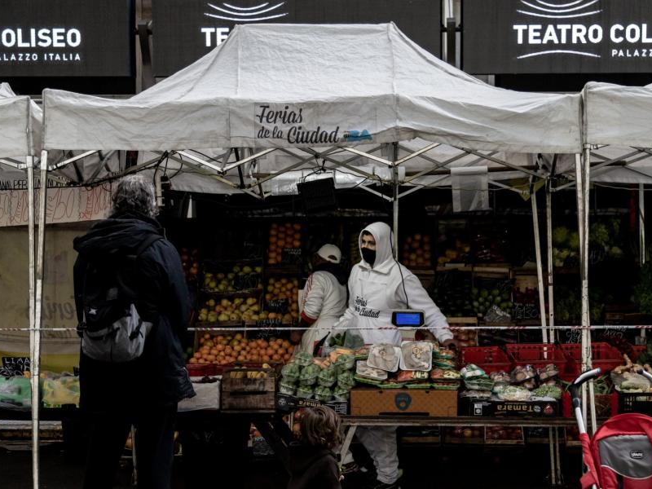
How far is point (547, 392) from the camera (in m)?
6.36
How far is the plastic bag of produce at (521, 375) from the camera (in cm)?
662.5
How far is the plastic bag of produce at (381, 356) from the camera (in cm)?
629.3
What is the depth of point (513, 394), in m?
6.30
